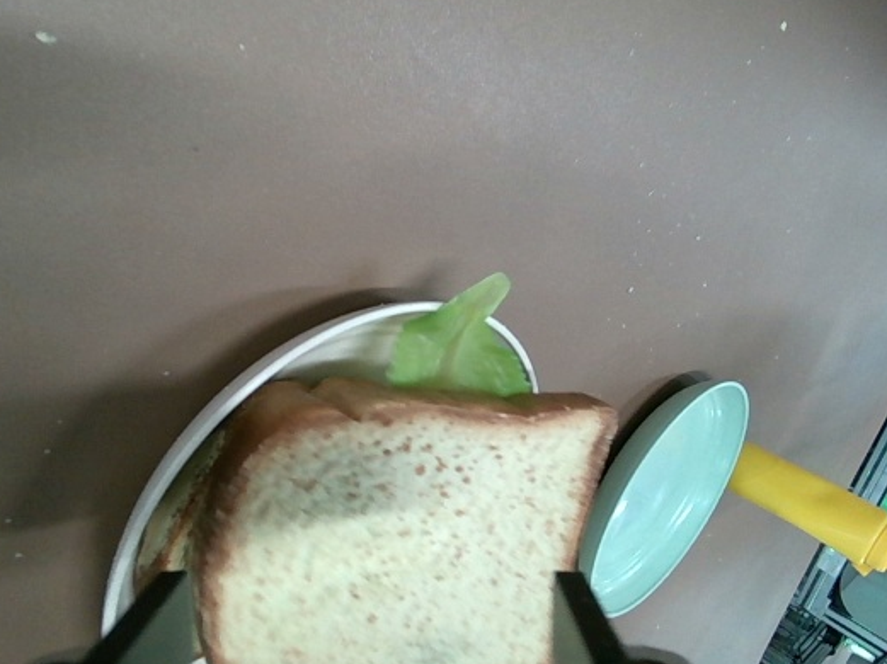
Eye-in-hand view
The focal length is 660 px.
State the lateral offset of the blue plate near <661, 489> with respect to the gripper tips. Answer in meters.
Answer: 0.21 right
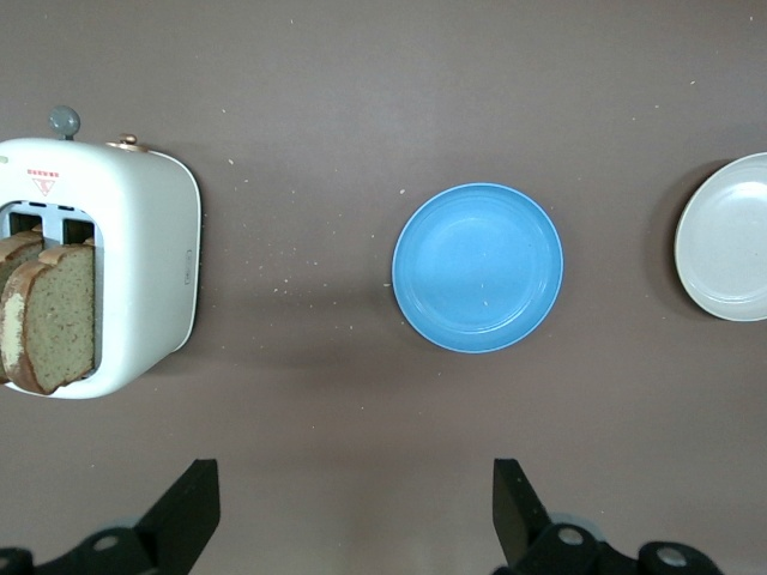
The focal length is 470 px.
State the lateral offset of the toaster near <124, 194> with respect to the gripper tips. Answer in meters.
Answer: 0.21 left
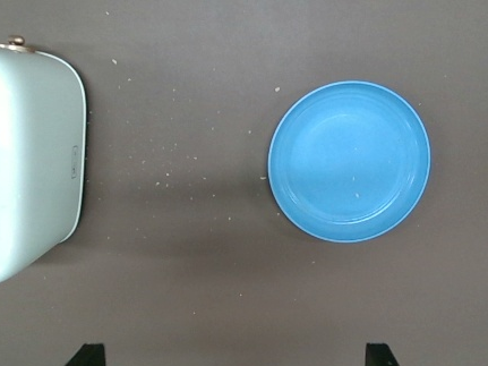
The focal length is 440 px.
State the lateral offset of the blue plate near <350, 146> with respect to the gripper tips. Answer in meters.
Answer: 0.12 right
